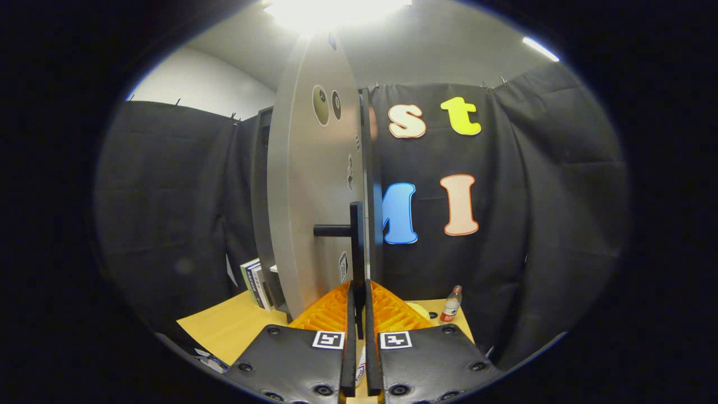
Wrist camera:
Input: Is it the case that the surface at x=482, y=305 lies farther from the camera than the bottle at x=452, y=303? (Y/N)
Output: Y.
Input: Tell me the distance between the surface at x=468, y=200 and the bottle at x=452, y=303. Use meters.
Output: 0.489
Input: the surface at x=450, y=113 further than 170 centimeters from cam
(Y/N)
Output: N.
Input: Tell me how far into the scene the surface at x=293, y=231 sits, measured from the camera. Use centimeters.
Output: 9.7
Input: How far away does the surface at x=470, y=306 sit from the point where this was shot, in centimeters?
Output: 70.1
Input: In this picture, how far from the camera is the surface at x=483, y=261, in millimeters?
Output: 687
